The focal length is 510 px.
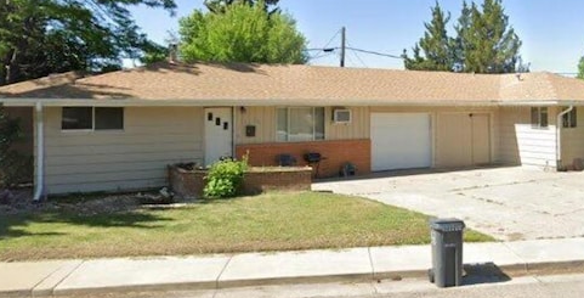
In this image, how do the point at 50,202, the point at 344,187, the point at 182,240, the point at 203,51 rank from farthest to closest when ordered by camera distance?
the point at 203,51 > the point at 344,187 > the point at 50,202 > the point at 182,240

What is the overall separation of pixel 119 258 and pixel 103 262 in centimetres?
24

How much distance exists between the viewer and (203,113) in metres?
14.8

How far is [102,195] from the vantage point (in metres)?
12.9

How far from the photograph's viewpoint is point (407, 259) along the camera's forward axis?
7.29 meters

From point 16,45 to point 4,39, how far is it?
2.55 feet

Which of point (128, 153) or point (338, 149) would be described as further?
point (338, 149)

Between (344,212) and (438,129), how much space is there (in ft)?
34.3

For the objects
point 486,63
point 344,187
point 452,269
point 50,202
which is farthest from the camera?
point 486,63

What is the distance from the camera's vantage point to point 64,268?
22.5ft

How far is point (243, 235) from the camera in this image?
8.40 m

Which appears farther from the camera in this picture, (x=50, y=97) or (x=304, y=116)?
(x=304, y=116)

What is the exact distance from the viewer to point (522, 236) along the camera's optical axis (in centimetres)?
873

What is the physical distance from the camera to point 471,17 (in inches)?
1918

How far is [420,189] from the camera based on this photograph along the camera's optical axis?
1417 centimetres

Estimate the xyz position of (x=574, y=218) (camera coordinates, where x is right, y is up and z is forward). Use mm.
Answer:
(5473, -1332, 10249)

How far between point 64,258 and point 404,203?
748cm

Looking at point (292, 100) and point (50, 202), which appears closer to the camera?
point (50, 202)

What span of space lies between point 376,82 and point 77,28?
41.5 feet

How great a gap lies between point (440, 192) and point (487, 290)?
7384 millimetres

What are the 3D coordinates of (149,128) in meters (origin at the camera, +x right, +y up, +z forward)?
(-3.97, 0.58, 13.91)

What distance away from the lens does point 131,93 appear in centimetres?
1347

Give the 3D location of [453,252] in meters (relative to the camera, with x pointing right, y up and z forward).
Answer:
(2.00, -1.28, 6.49)
